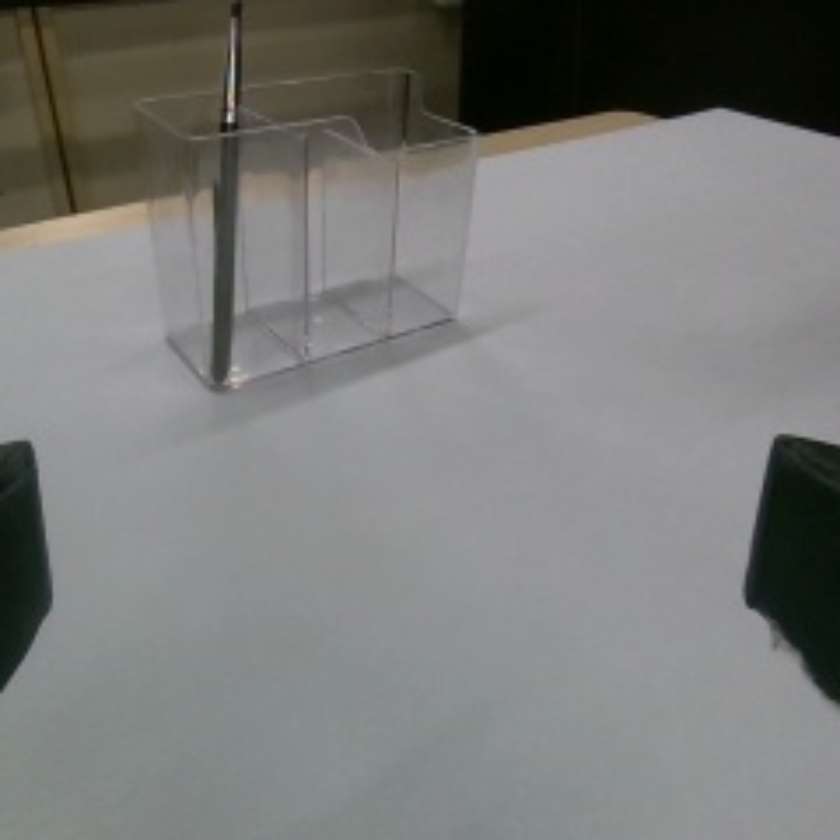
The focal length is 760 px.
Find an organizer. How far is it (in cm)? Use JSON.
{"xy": [351, 166], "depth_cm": 28.2}
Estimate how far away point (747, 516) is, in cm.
25.0
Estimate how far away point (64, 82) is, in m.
1.400
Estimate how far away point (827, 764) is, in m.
0.180
